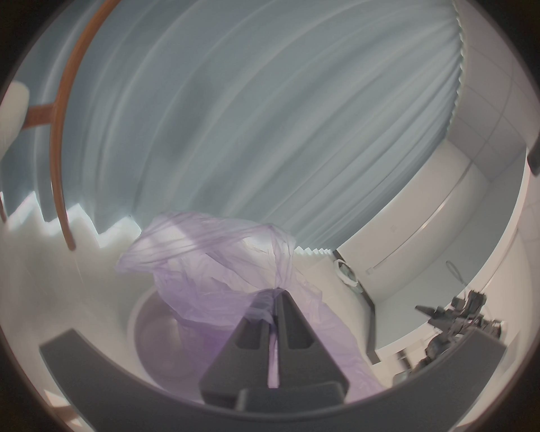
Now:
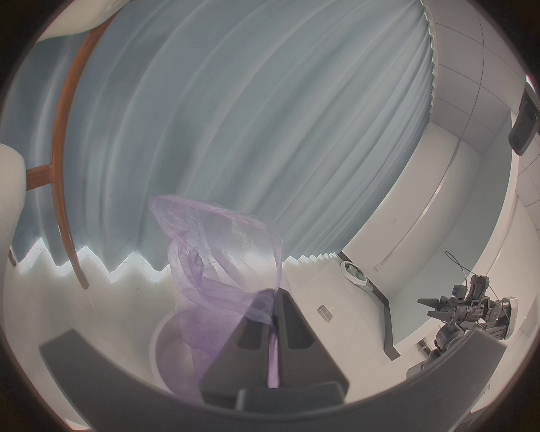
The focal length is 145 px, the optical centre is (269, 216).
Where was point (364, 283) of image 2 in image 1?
[355, 284]
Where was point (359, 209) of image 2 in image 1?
[361, 210]
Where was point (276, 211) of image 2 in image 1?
[282, 195]
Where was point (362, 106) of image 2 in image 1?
[384, 104]
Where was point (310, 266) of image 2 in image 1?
[304, 258]
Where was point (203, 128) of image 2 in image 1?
[222, 89]
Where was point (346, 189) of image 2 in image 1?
[354, 187]
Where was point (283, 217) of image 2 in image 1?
[287, 203]
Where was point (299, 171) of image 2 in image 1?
[312, 157]
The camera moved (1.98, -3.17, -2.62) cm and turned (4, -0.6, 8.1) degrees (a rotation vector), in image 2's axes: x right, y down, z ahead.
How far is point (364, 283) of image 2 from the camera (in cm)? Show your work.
Match in image 1: (355, 284)
Lens distortion: too large to triangulate
Depth by eye ≈ 151.1 cm
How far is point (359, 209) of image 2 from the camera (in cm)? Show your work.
Match in image 1: (361, 210)
Lens distortion: too large to triangulate
Depth by eye ≈ 131.3 cm
